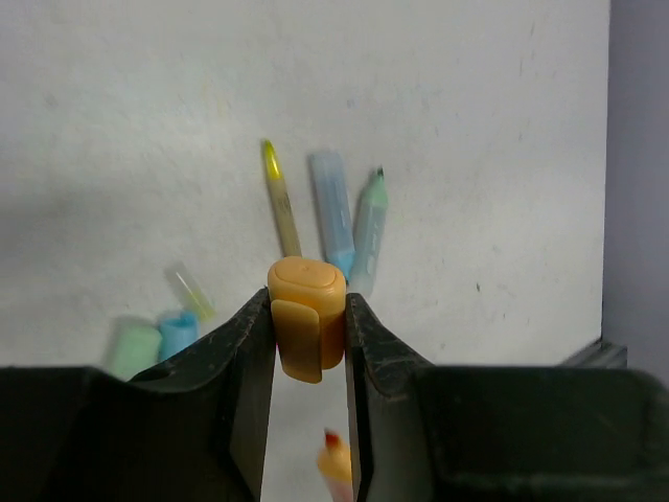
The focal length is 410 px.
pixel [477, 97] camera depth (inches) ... 15.3
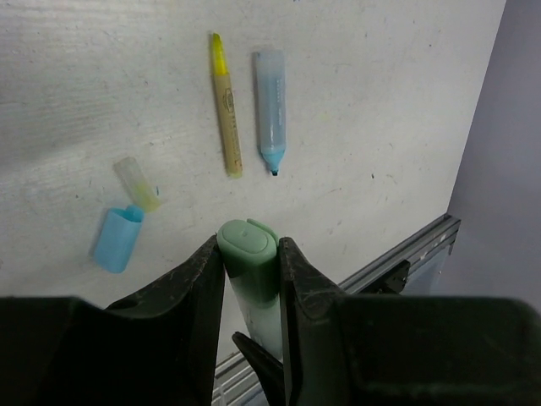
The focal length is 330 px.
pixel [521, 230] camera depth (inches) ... 24.0
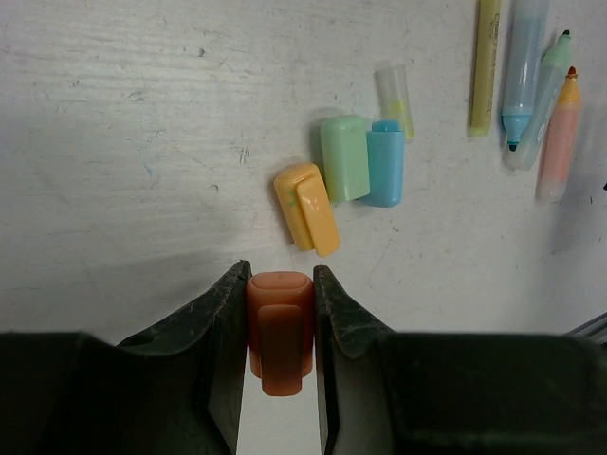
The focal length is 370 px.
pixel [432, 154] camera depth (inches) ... 9.2
